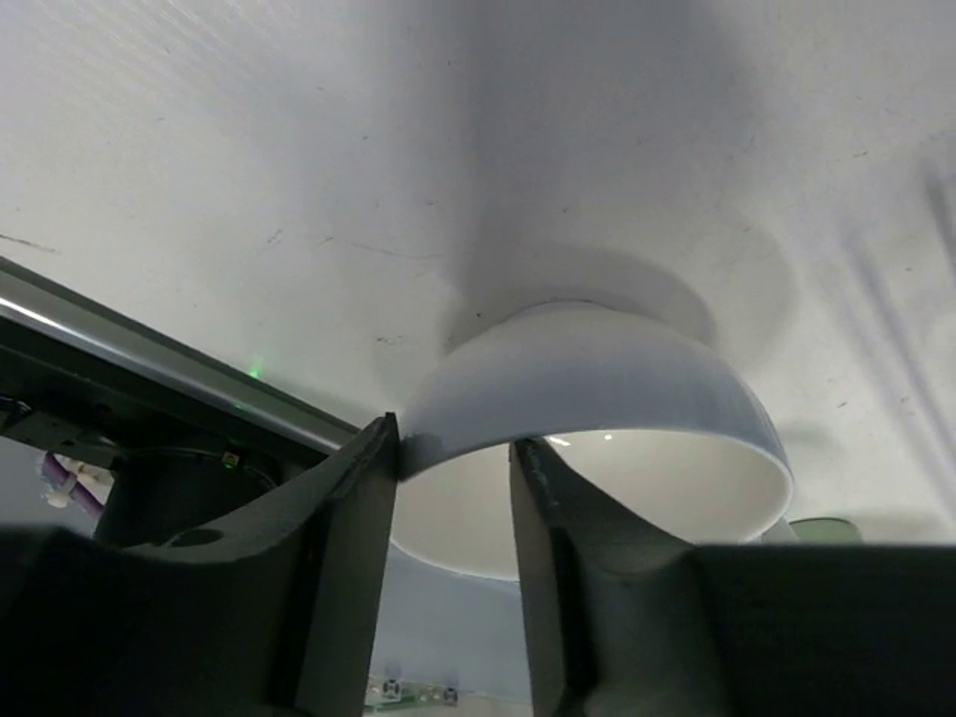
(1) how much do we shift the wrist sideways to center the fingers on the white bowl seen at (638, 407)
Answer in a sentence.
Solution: Lining my fingers up with the white bowl seen at (638, 407) takes a sideways move of 1.6 in to the right.
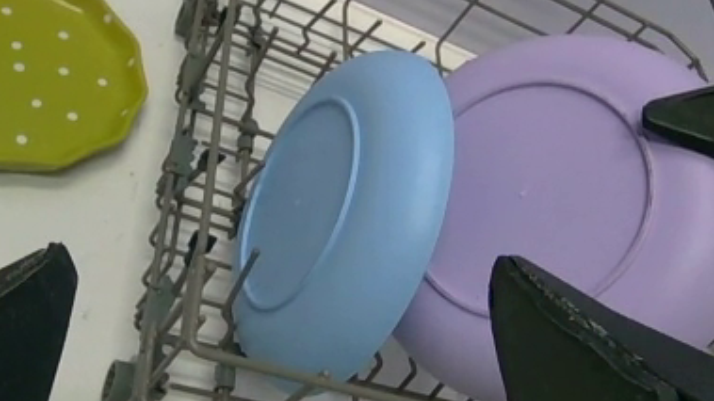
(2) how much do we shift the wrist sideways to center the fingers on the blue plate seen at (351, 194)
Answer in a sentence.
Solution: Lining my fingers up with the blue plate seen at (351, 194) takes a sideways move of 1.0 in to the right.
